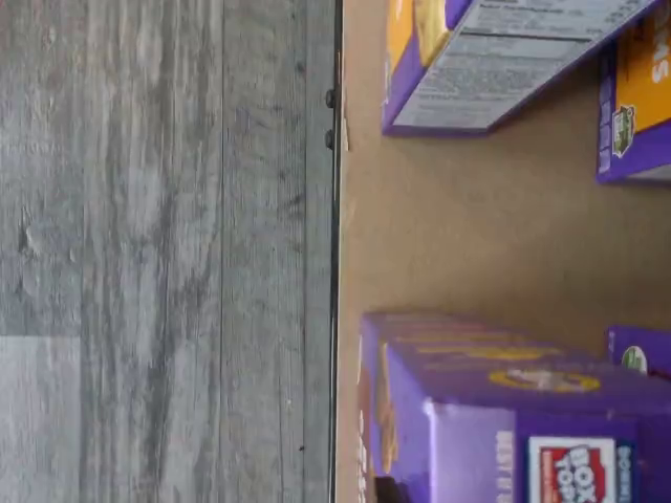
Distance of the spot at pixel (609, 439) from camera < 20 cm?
yep
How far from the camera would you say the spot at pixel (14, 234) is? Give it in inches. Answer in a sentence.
The camera is separated from the spot at pixel (14, 234) by 13.9 in.
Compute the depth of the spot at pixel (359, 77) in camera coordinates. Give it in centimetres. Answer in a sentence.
From the viewpoint of this photo, the spot at pixel (359, 77) is 30.1 cm away.
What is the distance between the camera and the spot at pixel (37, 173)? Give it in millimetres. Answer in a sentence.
Seen from the camera, the spot at pixel (37, 173) lies at a depth of 354 mm.
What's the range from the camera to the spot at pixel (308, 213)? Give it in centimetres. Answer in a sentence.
In this image, the depth of the spot at pixel (308, 213) is roughly 36.7 cm.
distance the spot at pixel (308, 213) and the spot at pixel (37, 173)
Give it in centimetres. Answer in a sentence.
A string stretched from the spot at pixel (308, 213) to the spot at pixel (37, 173) would measure 15.2 cm.
